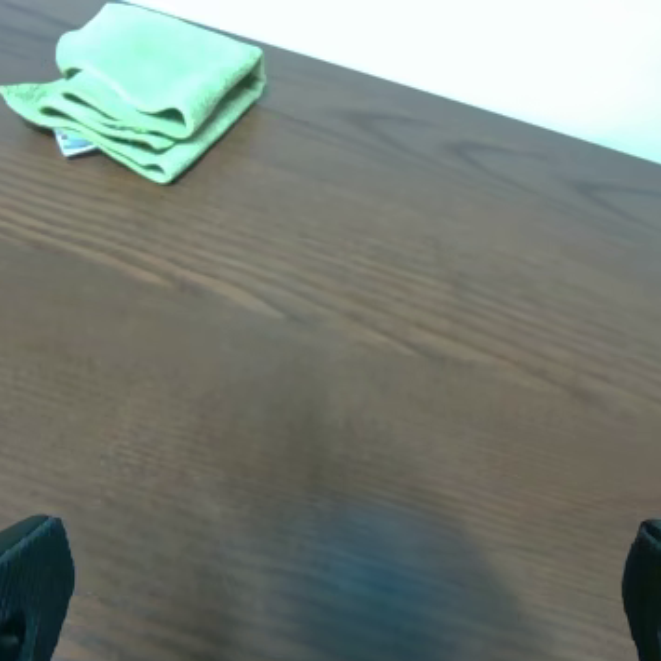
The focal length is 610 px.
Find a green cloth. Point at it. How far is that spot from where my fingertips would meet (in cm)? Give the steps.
Where the fingertips would meet: at (337, 551), depth ≈ 9.5 cm
Green cloth: at (159, 84), depth ≈ 38.8 cm
Forward = object depth - fingertip depth = 38.8 - 9.5 = 29.3 cm
Right of the fingertips ≈ -11.8 cm
Down from the fingertips ≈ -19.7 cm
Total distance = sqrt(forward^2 + right^2 + down^2) = sqrt(29.3^2 + (-11.8)^2 + (-19.7)^2) = 37.2 cm
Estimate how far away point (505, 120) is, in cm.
56.9
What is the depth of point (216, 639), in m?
0.205
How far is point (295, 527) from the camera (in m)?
0.240
